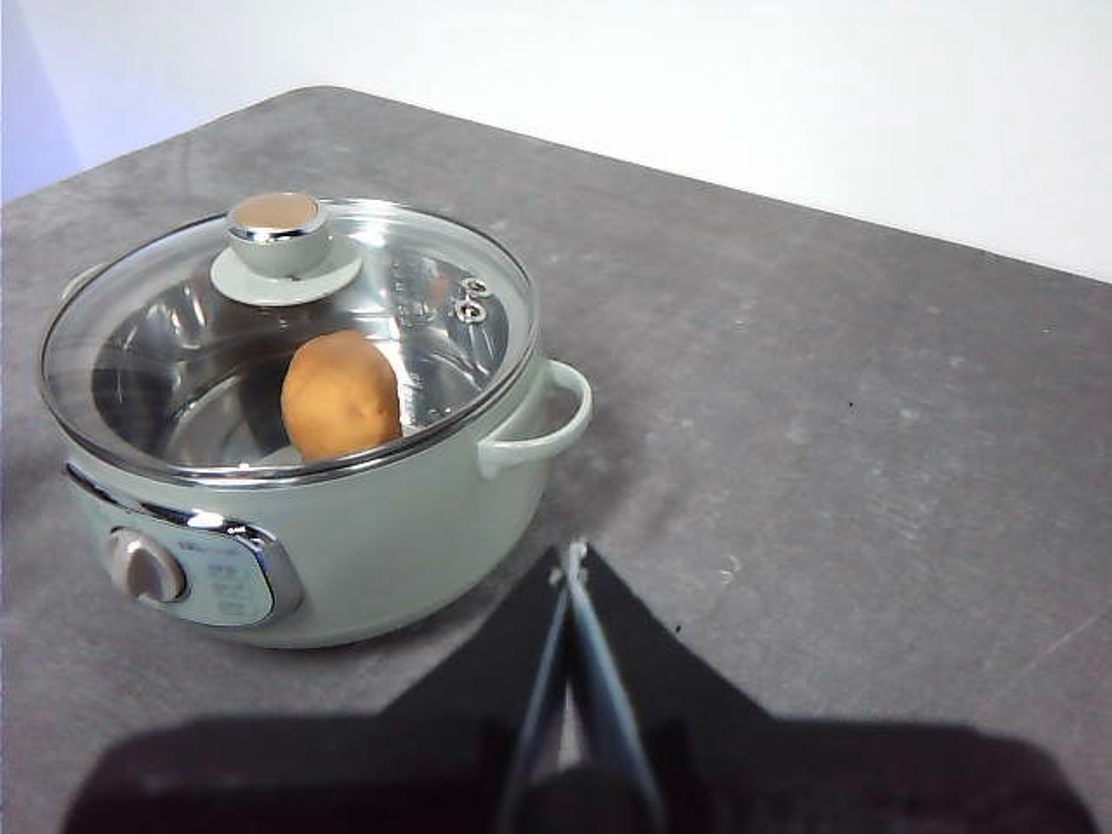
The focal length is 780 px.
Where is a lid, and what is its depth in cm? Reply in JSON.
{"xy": [167, 351], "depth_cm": 44.3}
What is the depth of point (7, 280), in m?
0.668
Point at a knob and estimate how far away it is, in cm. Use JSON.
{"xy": [145, 569], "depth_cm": 33.8}
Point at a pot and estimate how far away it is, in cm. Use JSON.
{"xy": [264, 546], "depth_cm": 33.2}
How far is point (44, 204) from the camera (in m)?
0.772
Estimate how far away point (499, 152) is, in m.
0.893
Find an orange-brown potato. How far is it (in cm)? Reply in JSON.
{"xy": [341, 383], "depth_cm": 41.1}
